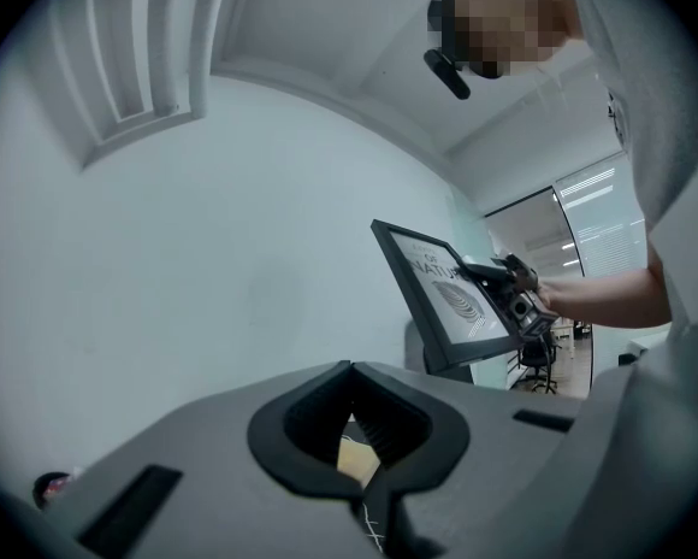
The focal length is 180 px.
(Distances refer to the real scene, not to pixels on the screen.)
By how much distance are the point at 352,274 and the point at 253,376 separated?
0.58m

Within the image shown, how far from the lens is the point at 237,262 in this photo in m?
0.61

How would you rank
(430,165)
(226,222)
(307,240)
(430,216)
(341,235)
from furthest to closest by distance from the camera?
(430,165) > (430,216) > (341,235) > (307,240) > (226,222)

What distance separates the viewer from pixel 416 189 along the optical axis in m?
1.32

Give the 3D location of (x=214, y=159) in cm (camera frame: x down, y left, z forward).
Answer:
(-53.0, 59.8, 61.0)

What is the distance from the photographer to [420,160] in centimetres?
197.9

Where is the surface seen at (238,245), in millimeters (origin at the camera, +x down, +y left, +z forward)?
(-128, 415, 620)

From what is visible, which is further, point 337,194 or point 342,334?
point 337,194

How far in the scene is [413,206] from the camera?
4.040 feet

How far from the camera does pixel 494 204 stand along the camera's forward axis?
1864 millimetres

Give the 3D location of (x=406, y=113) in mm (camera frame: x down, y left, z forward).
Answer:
(-2068, -708, 1729)

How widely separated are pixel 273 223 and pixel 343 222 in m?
0.34

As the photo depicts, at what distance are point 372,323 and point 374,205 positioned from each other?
0.68 meters

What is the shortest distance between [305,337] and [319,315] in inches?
4.25

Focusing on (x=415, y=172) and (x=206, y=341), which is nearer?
(x=206, y=341)

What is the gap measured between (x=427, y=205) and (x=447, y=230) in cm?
27.9

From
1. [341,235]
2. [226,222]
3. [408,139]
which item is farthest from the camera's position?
[408,139]

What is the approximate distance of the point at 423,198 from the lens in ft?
4.39

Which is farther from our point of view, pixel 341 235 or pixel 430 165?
pixel 430 165

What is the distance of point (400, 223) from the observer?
1107mm

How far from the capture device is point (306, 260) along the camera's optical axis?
0.75m

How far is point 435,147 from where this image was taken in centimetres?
209.3

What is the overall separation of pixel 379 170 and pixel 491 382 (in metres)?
1.97
